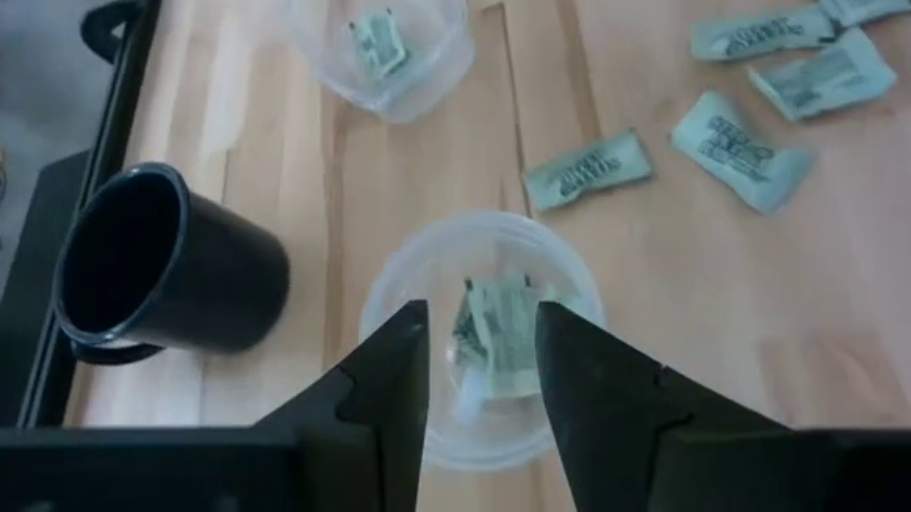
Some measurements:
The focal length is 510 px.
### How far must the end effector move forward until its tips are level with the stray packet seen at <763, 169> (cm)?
about 12.8 cm

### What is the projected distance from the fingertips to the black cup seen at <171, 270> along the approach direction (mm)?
about 127 mm

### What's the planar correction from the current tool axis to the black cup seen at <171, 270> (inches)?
left by 5.5 in / down by 1.7 in

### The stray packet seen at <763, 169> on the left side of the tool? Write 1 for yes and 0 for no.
0

